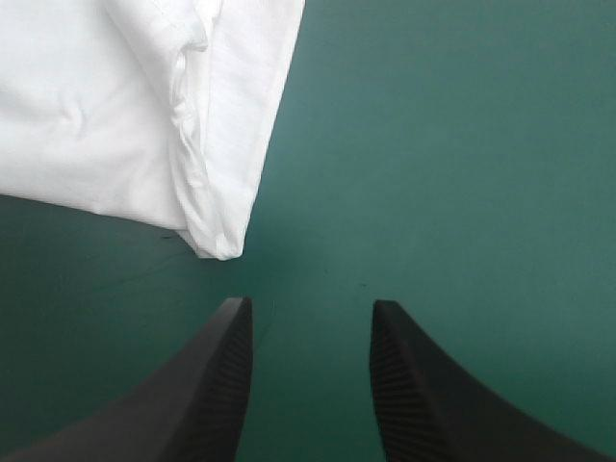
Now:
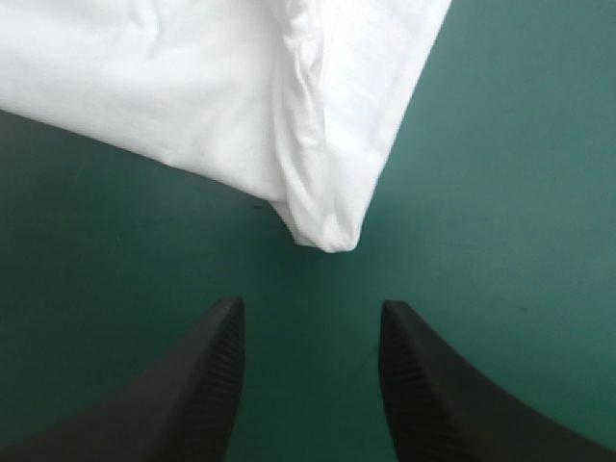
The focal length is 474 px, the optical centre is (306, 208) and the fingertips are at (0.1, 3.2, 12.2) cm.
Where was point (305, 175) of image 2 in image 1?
[198, 207]
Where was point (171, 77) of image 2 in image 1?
[95, 151]
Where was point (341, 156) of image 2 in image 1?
[223, 193]
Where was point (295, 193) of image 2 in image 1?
[191, 220]
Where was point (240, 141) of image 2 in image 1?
[149, 190]
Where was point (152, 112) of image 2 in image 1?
[82, 177]
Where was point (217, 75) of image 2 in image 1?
[128, 147]
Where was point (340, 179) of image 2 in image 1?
[224, 208]
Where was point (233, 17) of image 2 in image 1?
[137, 107]
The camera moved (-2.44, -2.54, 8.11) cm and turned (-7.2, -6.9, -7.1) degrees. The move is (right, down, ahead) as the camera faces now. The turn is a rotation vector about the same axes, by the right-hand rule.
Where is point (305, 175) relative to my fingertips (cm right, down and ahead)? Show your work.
Match in image 1: (198, 207)
Lens distortion: small
Without the rotation = (198, 207) rotated by (7.2, 6.9, 7.1) degrees = (261, 138)
Shift in x = 261 - 305 = -44 px
Pixels from centre = 261 - 306 = -45 px
Depth = (focal length * move right - pixels from centre * move ahead) / shift = (474 * (-2.44) - (-45) * 8.11) / (-44) = (-1156.56 - (-364.95)) / (-44) = -791.61 / (-44) = 18.0 cm
Right of the camera = (x - centre x) * depth / focal length = (305 - 306) * 18.0 / 474 = 0.0 cm
Down from the camera = (y - centre y) * depth / focal length = (175 - 208) * 18.0 / 474 = -1.3 cm
Offset = (right, down, depth) - fingertips = (0.0, -1.3, 18.0) - (0.1, 3.2, 12.2) = (-0.1, -4.5, 5.8) cm
Between the fingers? no
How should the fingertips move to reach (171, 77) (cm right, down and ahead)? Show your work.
Match in image 1: (95, 151)
Lens distortion: small
Without the rotation = (95, 151) rotated by (7.2, 6.9, 7.1) degrees = (168, 71)
Shift in y = 71 - 77 = -6 px, too small to triangulate
Depth by eye ≈ 18.3 cm
Right of the camera = (x - centre x) * depth / focal length = (171 - 306) * 18.3 / 474 = -5.2 cm
Down from the camera = (y - centre y) * depth / focal length = (77 - 208) * 18.3 / 474 = -5.1 cm
Offset = (right, down, depth) - fingertips = (-5.2, -5.1, 18.3) - (0.1, 3.2, 12.2) = (-5.3, -8.3, 6.1) cm
Between the fingers? no
